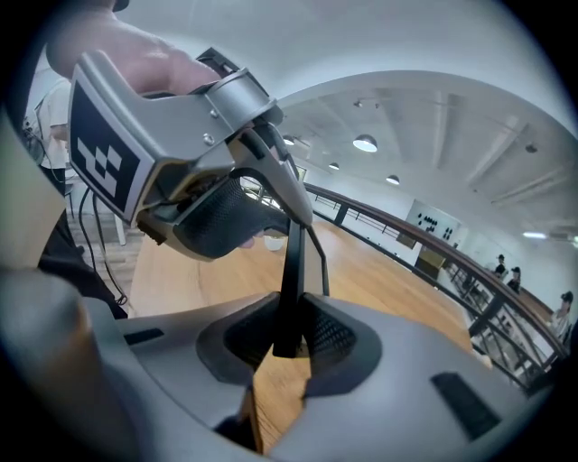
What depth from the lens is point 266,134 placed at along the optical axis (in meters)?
0.11

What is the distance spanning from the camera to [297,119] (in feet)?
12.61

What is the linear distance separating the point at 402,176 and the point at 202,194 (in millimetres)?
6096

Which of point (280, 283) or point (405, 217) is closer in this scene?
point (280, 283)

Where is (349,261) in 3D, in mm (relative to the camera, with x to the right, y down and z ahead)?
(239, 138, 518)

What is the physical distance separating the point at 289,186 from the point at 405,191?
6.28 m

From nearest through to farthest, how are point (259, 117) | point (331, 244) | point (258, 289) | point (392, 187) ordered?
point (259, 117)
point (258, 289)
point (331, 244)
point (392, 187)

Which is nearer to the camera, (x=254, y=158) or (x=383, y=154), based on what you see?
(x=254, y=158)

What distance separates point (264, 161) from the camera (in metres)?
0.11

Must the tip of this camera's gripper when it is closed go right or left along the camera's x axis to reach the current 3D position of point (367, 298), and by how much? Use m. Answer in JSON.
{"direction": "right", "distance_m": 0.224}

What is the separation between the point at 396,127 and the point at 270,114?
181.15 inches

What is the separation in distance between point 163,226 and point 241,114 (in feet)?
0.33

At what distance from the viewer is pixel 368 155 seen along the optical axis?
14.721 ft

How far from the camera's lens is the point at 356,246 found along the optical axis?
0.69 metres

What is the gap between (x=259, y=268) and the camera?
33.4cm

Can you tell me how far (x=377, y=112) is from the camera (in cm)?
244.4

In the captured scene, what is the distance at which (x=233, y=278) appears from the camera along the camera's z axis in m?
0.28

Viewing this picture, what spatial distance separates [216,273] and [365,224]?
615.7 centimetres

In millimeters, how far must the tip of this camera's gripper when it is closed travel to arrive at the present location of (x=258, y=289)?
195

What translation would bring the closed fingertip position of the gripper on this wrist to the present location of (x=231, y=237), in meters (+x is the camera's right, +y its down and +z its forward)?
(-0.048, -0.043, 0.014)

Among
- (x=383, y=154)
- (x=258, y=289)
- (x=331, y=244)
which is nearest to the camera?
(x=258, y=289)

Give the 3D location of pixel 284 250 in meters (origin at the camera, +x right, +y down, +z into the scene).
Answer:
(-0.020, 0.078, 0.451)

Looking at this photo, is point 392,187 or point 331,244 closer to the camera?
point 331,244

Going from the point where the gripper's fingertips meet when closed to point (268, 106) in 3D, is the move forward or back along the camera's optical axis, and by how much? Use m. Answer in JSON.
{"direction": "back", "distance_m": 0.024}

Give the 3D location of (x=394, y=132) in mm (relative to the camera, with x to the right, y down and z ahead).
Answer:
(2921, -2688, 2838)

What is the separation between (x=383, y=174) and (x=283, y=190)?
6041 mm

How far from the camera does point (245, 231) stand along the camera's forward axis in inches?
4.98
